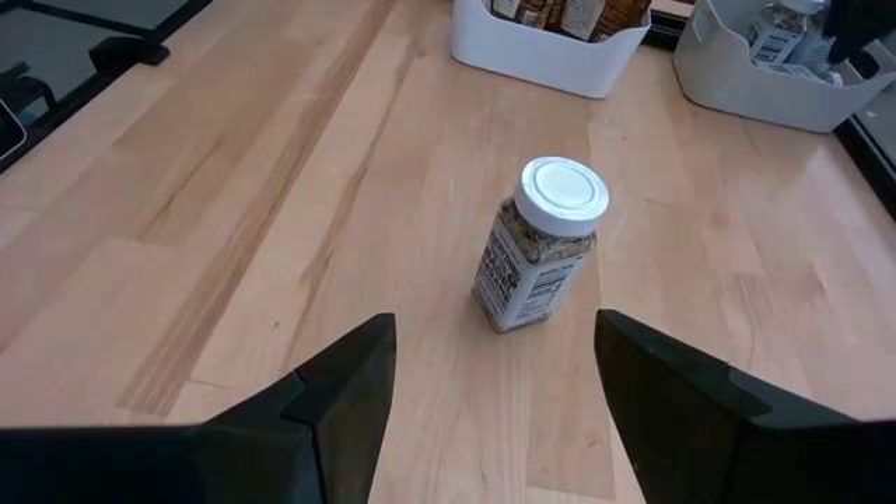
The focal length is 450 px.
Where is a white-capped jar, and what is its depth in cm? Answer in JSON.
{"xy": [542, 238], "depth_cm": 22.4}
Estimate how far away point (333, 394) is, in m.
0.067
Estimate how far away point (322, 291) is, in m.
0.286
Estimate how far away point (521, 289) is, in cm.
24.6
